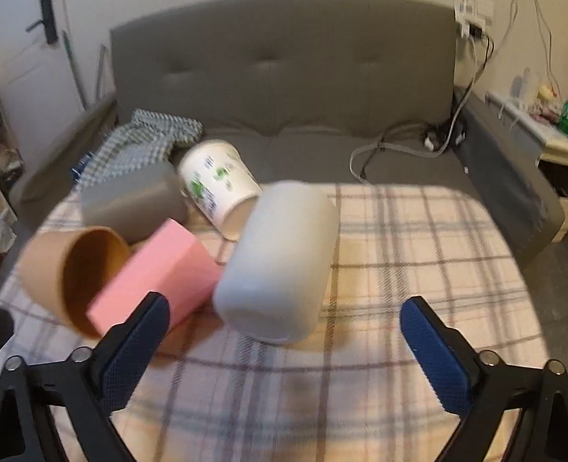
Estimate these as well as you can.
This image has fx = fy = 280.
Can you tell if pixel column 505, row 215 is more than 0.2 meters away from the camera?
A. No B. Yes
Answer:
B.
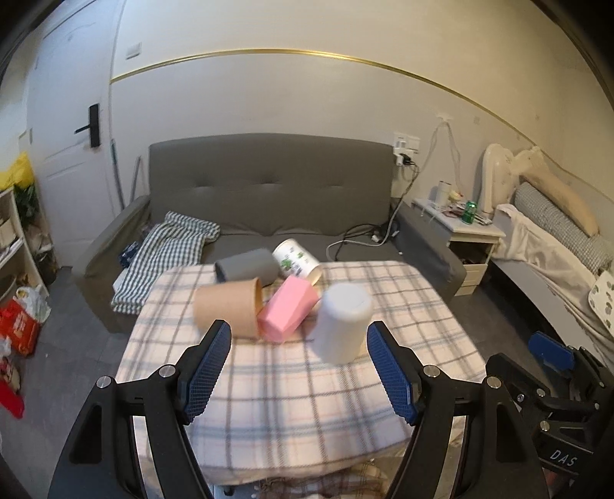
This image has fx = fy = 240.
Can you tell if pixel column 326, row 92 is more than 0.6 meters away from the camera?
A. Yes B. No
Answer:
A.
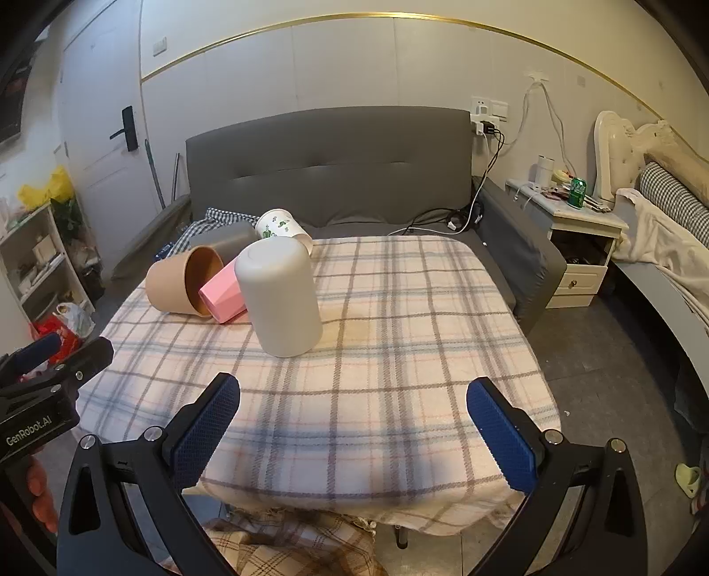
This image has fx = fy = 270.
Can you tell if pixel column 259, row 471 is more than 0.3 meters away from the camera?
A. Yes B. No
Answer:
B.
